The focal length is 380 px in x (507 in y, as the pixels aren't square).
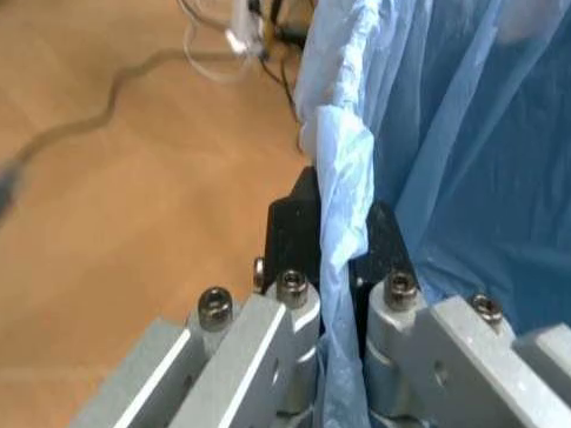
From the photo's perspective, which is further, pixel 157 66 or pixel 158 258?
pixel 157 66

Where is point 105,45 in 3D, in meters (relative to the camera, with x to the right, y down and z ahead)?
(-0.483, -0.341, 1.014)

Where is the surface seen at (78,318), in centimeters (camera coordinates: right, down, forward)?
(-31.0, 11.7, 58.1)

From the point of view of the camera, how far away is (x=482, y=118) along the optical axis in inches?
7.48

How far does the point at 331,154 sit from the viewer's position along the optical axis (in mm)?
97

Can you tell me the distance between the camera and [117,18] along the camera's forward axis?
1.11 meters

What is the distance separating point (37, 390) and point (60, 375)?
2.8 centimetres

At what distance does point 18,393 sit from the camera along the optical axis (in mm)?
511

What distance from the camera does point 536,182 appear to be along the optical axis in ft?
0.64

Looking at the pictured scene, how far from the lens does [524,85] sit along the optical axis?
0.18 m

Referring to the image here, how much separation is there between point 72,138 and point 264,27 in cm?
57.4

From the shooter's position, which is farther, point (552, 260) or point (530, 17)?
point (552, 260)

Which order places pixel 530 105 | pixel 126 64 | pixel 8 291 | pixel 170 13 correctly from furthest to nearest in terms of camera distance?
pixel 170 13
pixel 126 64
pixel 8 291
pixel 530 105

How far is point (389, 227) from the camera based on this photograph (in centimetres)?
10.9

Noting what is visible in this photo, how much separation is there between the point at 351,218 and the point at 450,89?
11.1 centimetres

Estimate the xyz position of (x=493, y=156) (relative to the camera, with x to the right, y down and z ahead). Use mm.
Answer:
(111, -23, 199)

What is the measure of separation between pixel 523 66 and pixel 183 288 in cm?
56.9

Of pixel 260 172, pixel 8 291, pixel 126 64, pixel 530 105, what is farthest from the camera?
pixel 126 64

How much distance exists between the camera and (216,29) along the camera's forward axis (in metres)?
1.19

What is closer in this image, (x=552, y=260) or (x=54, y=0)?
(x=552, y=260)

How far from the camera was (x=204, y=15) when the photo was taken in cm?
122.2

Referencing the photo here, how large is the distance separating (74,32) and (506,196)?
112.7 centimetres

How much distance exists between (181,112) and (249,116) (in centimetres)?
16.3
